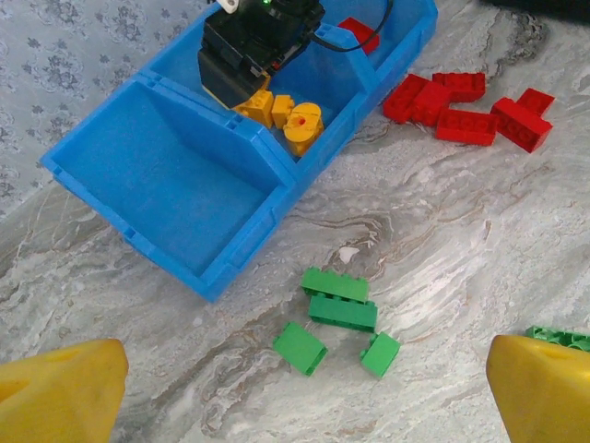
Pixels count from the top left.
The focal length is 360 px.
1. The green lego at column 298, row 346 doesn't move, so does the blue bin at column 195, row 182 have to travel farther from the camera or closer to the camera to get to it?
Closer.
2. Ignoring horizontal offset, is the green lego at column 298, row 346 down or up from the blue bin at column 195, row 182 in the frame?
Down.
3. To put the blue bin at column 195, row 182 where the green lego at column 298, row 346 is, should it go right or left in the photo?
Right.
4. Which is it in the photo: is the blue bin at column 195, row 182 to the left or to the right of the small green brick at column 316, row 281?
Left.
